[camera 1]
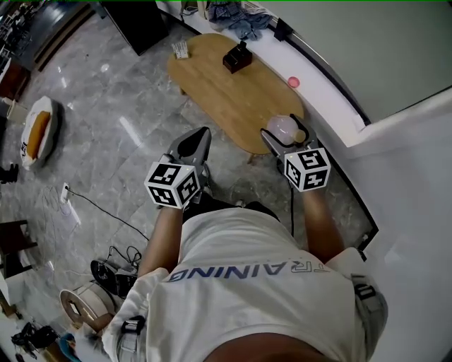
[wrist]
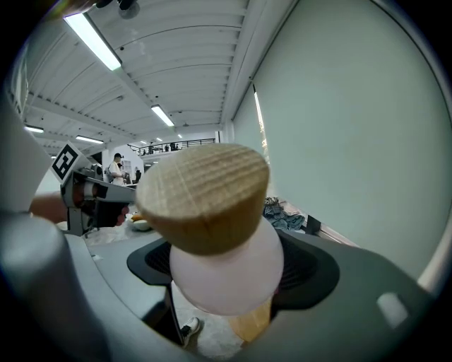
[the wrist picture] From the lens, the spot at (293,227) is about 0.96 metres away.
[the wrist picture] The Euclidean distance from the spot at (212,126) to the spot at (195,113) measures 1.09 metres.
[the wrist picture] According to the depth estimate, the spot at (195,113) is 3.06 metres from the camera.
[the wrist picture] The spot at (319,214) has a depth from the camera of 0.66 metres.
